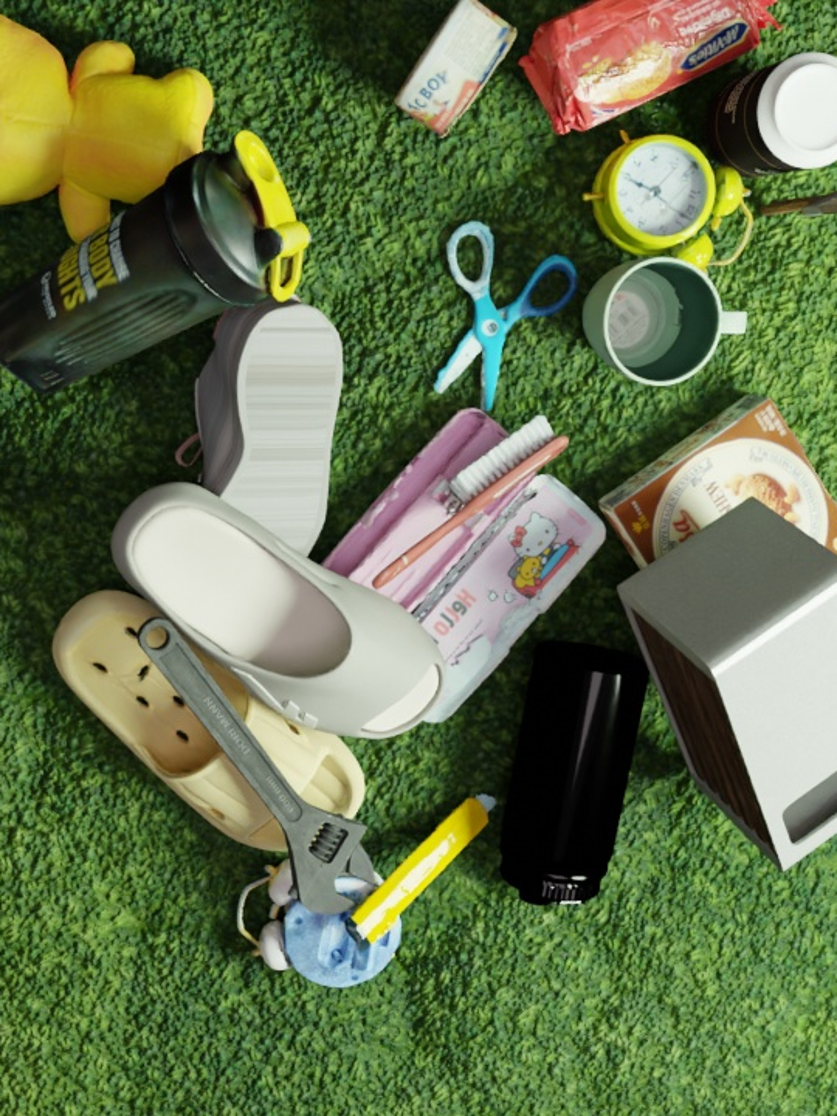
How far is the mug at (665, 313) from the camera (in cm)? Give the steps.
Edges: (611, 270), (704, 367)
True size across the view ~ 9.4 cm
Apparent size = sqrt((704 - 611)**2 + (367 - 270)**2) = 134 px
Focal length ~ 1420 px
Depth = focal length * true size / apparent size = 1420 * 9.4 / 134 = 99.6 cm
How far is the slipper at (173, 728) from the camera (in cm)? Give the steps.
Edges: (66, 612), (353, 817)
True size across the view ~ 25.4 cm
Apparent size = sqrt((353 - 66)**2 + (817 - 612)**2) = 353 px
Depth = focal length * true size / apparent size = 1420 * 25.4 / 353 = 102.2 cm
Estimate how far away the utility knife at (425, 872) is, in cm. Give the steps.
Edges: (493, 797), (354, 937)
True size across the view ~ 14.7 cm
Apparent size = sqrt((493 - 354)**2 + (937 - 797)**2) = 197 px
Depth = focal length * true size / apparent size = 1420 * 14.7 / 197 = 106.0 cm
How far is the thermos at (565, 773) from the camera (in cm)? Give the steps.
Edges: (594, 644), (540, 904)
True size across the view ~ 19.9 cm
Apparent size = sqrt((594 - 540)**2 + (904 - 644)**2) = 266 px
Depth = focal length * true size / apparent size = 1420 * 19.9 / 266 = 106.2 cm
